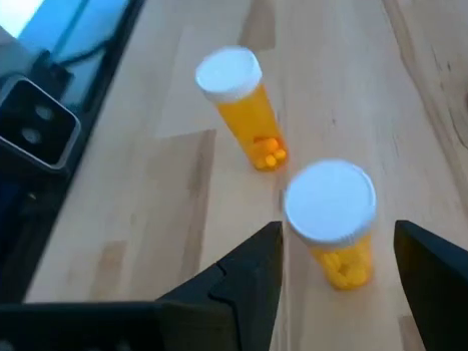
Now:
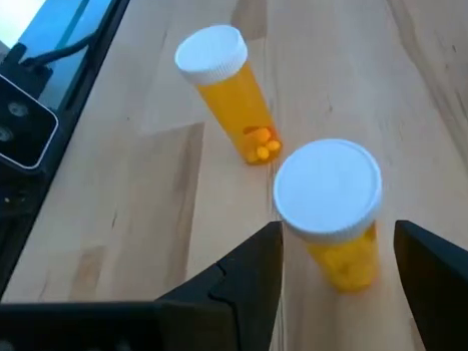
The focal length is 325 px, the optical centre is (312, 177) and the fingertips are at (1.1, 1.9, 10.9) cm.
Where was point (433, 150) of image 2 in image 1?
[425, 163]
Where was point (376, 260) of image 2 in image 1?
[370, 263]
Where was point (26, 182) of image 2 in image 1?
[48, 180]
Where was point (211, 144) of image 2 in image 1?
[222, 150]
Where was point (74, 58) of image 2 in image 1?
[91, 62]
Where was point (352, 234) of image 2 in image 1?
[349, 242]
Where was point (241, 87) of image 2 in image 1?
[254, 105]
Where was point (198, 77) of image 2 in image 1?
[217, 97]
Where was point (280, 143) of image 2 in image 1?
[286, 152]
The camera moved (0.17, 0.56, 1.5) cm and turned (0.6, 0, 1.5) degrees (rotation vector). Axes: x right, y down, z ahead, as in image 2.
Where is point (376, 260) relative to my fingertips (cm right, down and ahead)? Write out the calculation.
In image 1: (370, 263)
Lens distortion: small
With the camera's turn undone = (370, 263) rotated by (-0.6, 0, -1.5) degrees = (372, 265)
Parallax in y = 265 − 260 = 5 px, too small to triangulate
Depth ≈ 11.7 cm
Right of the camera = (x − centre x) × depth ÷ focal length = (376 − 312) × 11.7 ÷ 325 = 2.3 cm
Down from the camera = (y − centre y) × depth ÷ focal length = (260 − 177) × 11.7 ÷ 325 = 3.0 cm
Offset = (right, down, depth) − fingertips = (2.3, 3.0, 11.7) − (1.1, 1.9, 10.9) = (1.2, 1.1, 0.8) cm
If I closed now, would that point be between the fingertips? maybe
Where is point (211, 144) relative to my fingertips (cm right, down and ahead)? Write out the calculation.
In image 1: (222, 150)
Lens distortion: small
With the camera's turn undone = (222, 150) rotated by (-0.6, 0, -1.5) degrees = (221, 156)
Parallax in y = 156 − 144 = 12 px
Pixels from centre = 156 − 177 = -21 px
Depth = (focal length × move down − pixels from centre × move ahead) ÷ parallax = (325 × 0.56 − (-21) × 1.5) ÷ 12 = (182 − (-31.5)) ÷ 12 = 213.5 ÷ 12 = 17.8 cm
Right of the camera = (x − centre x) × depth ÷ focal length = (211 − 312) × 17.8 ÷ 325 = -5.5 cm
Down from the camera = (y − centre y) × depth ÷ focal length = (144 − 177) × 17.8 ÷ 325 = -1.8 cm
Offset = (right, down, depth) − fingertips = (-5.5, -1.8, 17.8) − (1.1, 1.9, 10.9) = (-6.6, -3.7, 6.9) cm
If I closed now, would that point be between the fingertips? no
